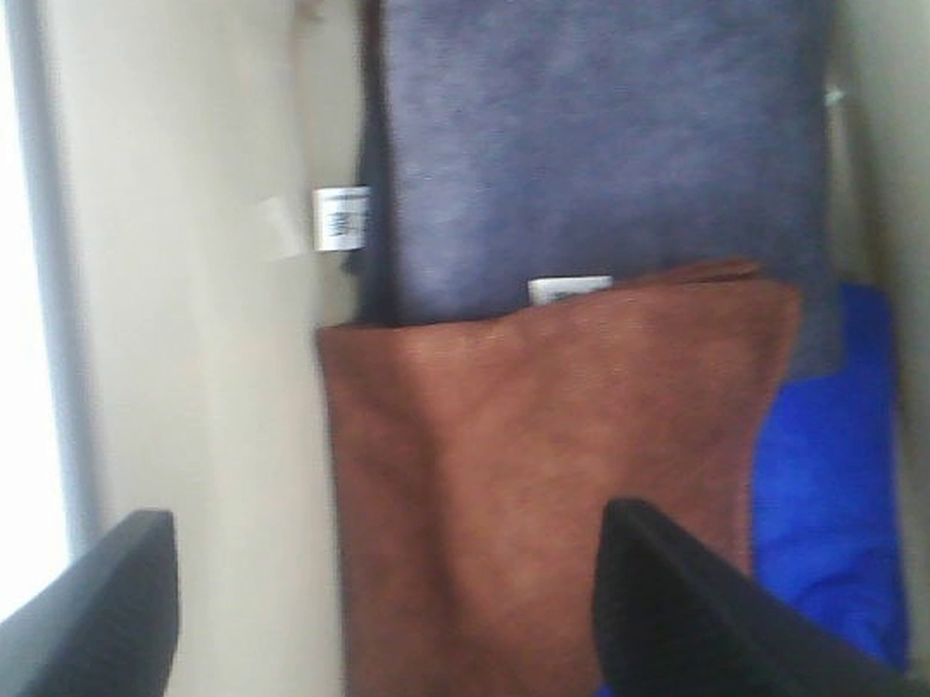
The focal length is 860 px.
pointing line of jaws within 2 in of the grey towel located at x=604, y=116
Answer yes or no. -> No.
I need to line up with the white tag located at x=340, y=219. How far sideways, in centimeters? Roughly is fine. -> 1 cm to the left.
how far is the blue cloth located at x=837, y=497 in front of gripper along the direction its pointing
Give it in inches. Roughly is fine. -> 7 in.
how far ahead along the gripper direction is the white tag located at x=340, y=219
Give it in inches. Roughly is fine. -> 11 in.
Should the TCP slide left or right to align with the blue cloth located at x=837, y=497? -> Right.
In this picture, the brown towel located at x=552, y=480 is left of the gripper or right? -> Right.
